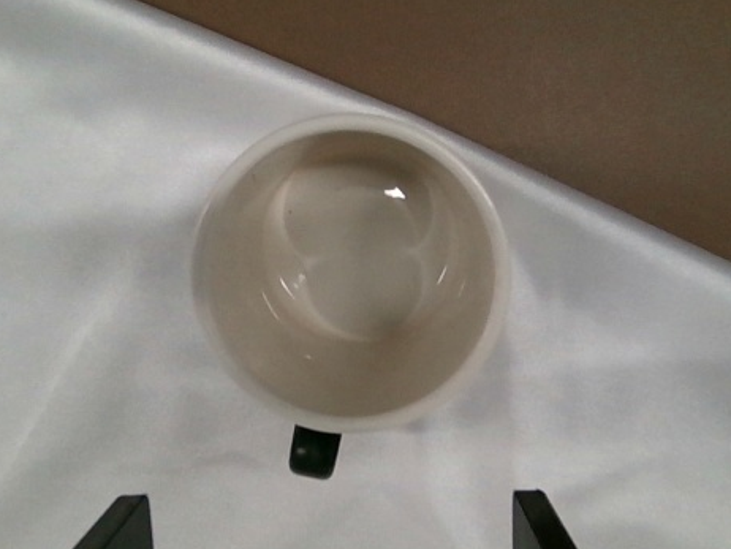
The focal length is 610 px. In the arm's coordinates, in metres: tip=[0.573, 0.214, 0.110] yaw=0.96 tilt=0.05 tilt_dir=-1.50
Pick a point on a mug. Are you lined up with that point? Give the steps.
Mug: at (352, 293)
Going straight down, the gripper lands at: (356, 377)
Gap right in the image ~ -0.001 m
Gap up in the image ~ 0.037 m
Image right, in the arm's axes = (cos(yaw), sin(yaw)) = (cos(0.96), sin(0.96)) = (0.574, 0.819)
Image up, in the arm's axes = (-sin(yaw), cos(yaw)) = (-0.819, 0.574)
Move = gap right * image right + gap up * image up = -0.001 * (0.574, 0.819) + 0.037 * (-0.819, 0.574) = (-0.031, 0.020) m
Target = tip + move = (0.573, 0.214) + (-0.031, 0.020) = (0.542, 0.234) m
Distance to move = sqrt((-0.031)**2 + 0.020**2) = 0.037 m
Lined up (within 0.02 m)? 0.037 >= 0.02, so no
